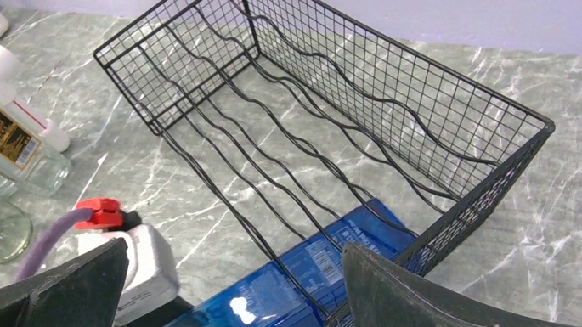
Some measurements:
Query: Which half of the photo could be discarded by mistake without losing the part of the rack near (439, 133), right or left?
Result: Left.
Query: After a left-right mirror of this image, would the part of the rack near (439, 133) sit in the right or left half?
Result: Left.
